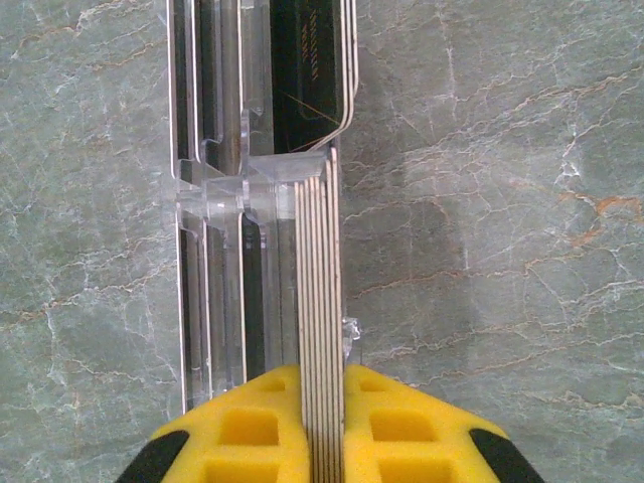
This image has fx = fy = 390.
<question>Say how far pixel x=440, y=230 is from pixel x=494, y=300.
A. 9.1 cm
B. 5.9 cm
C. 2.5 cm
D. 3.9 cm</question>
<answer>D</answer>
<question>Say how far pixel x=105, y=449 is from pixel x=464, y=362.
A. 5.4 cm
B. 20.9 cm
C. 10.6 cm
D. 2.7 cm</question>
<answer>B</answer>
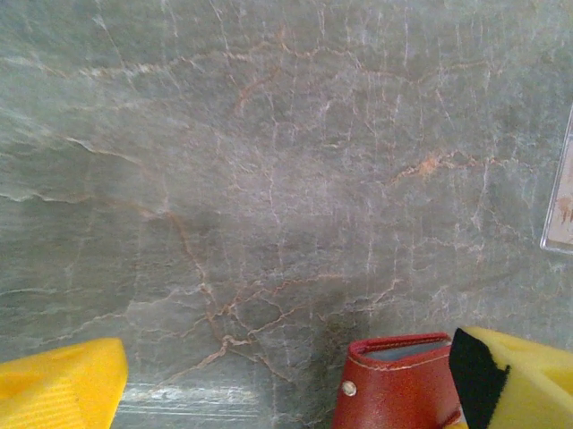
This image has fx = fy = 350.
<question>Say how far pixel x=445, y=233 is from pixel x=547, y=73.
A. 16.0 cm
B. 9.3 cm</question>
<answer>A</answer>
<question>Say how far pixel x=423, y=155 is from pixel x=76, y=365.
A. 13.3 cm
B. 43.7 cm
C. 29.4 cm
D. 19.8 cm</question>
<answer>D</answer>
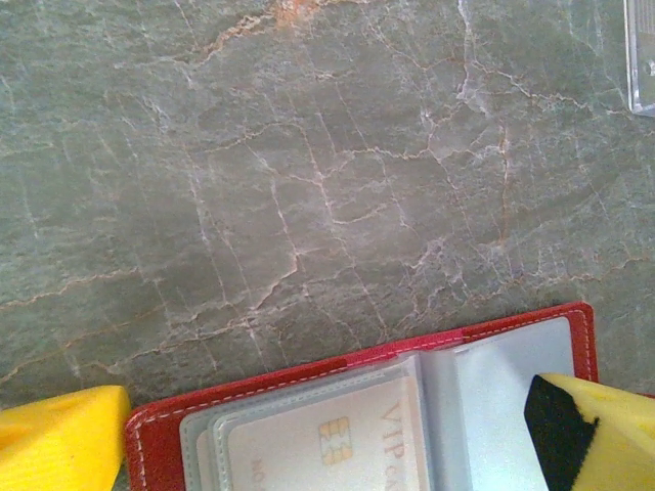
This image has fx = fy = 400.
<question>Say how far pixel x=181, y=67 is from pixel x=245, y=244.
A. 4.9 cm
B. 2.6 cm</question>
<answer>A</answer>
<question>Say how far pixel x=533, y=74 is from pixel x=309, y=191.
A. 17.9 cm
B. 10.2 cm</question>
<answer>B</answer>
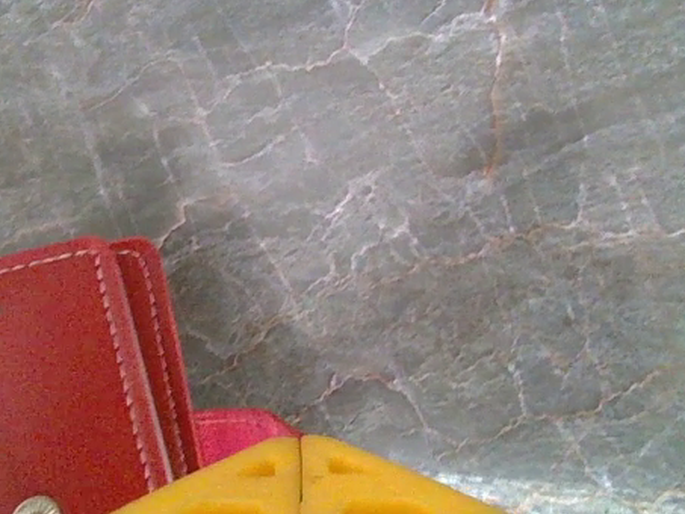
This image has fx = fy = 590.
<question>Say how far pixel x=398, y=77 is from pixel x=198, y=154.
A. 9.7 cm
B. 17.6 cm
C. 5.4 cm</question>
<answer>C</answer>
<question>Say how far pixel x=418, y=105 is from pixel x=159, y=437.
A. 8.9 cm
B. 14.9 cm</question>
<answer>A</answer>
